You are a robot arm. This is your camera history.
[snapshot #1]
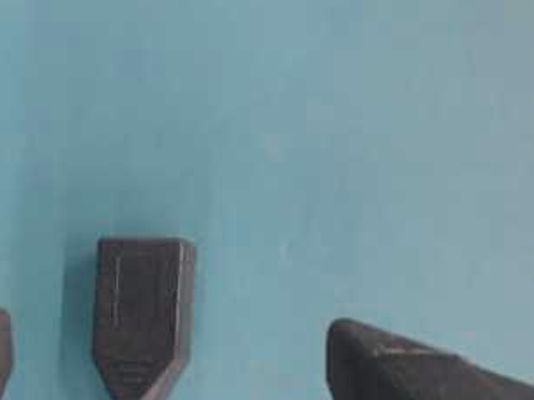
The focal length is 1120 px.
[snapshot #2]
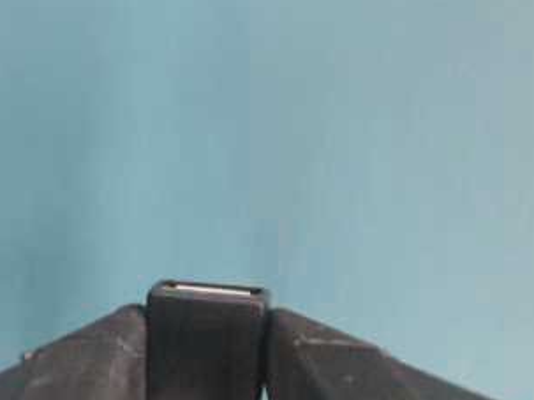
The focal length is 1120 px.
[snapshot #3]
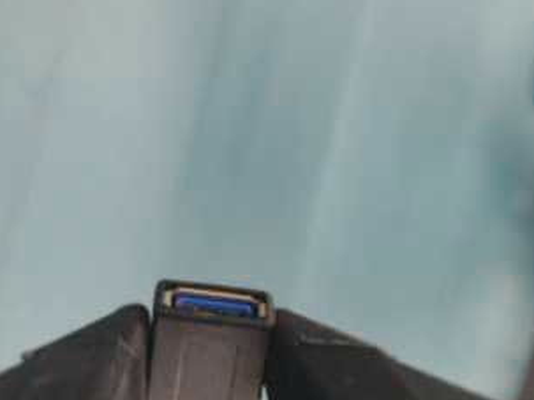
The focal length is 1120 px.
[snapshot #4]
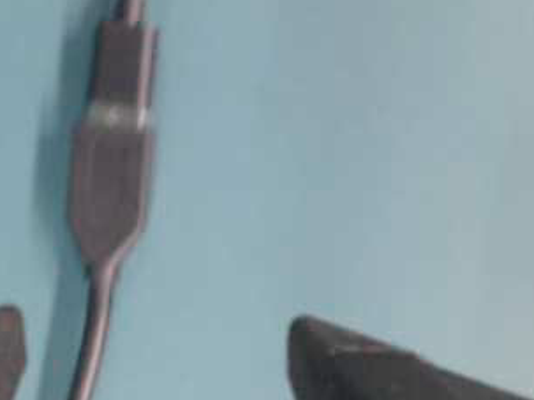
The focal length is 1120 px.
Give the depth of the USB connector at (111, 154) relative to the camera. The distance between the camera and the USB connector at (111, 154) comes out to 24.9 cm.
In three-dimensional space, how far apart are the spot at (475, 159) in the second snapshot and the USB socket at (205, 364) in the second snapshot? Taking depth into account, the spot at (475, 159) in the second snapshot and the USB socket at (205, 364) in the second snapshot are 8.5 cm apart.
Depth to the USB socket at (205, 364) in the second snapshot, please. The USB socket at (205, 364) in the second snapshot lies at roughly 15.5 cm from the camera.
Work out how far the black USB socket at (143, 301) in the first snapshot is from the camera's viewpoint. By my estimate, the black USB socket at (143, 301) in the first snapshot is 20.7 cm from the camera.
